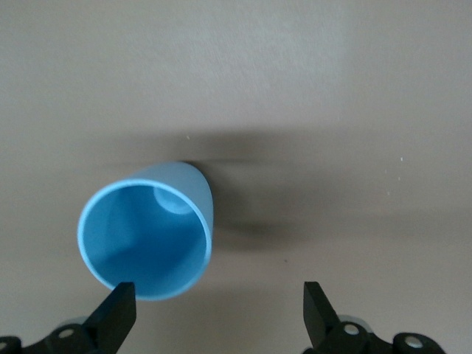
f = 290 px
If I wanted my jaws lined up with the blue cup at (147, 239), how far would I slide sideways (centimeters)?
I need to move sideways to line up with the blue cup at (147, 239), and the move is 7 cm left.
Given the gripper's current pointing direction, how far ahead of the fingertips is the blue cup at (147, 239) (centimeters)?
Looking down the gripper's axis, the fingertips are behind the blue cup at (147, 239) by 8 cm.
